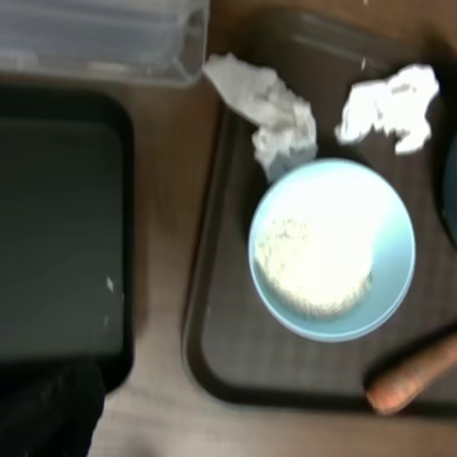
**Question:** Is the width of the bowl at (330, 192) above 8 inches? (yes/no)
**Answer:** no

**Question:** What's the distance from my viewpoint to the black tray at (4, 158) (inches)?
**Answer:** 10.5

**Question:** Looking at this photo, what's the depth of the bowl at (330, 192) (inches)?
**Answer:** 11.6

